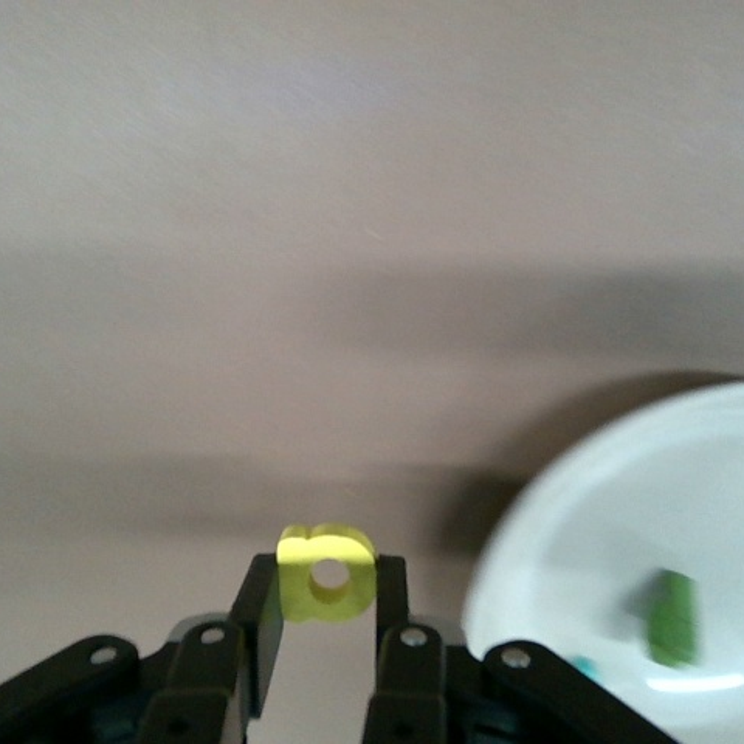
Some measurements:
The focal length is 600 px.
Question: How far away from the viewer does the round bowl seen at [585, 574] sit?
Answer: approx. 23 centimeters

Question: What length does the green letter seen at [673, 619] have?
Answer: approx. 3 centimeters

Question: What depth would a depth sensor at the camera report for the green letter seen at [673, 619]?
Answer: approx. 23 centimeters

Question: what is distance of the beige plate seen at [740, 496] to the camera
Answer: approx. 22 centimeters

